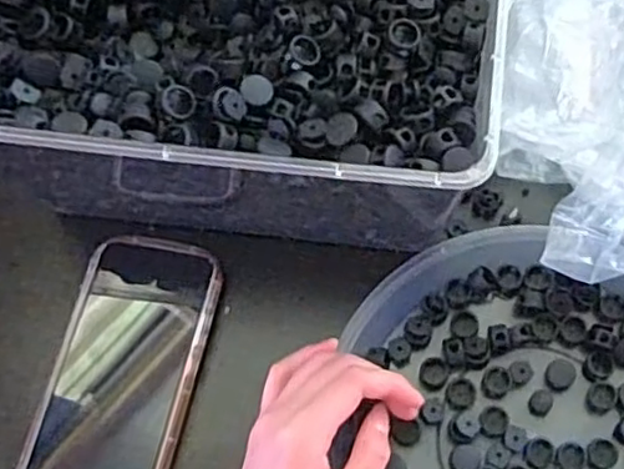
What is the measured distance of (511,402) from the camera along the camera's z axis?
0.452 meters

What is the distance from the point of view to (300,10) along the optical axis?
0.435 meters

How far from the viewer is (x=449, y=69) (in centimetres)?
41.1

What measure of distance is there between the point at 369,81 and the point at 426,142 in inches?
1.71

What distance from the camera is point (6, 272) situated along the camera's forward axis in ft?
1.683

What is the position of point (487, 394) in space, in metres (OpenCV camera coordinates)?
(0.105, 0.094, 0.448)

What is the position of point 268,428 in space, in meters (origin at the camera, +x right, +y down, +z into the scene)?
(-0.019, 0.096, 0.394)

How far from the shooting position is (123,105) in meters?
0.405

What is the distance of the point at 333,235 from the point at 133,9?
0.168m

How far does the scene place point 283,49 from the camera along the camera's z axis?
0.427 m

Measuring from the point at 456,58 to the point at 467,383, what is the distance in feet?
0.610

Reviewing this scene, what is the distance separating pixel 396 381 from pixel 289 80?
165 millimetres

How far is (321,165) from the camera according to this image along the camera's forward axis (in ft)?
1.176

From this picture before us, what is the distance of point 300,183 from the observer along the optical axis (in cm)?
39.5

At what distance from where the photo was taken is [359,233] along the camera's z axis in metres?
0.474

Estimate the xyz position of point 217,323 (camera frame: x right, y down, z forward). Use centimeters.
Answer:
(-5.4, 5.5, 49.1)

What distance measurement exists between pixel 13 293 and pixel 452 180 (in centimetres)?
29.6
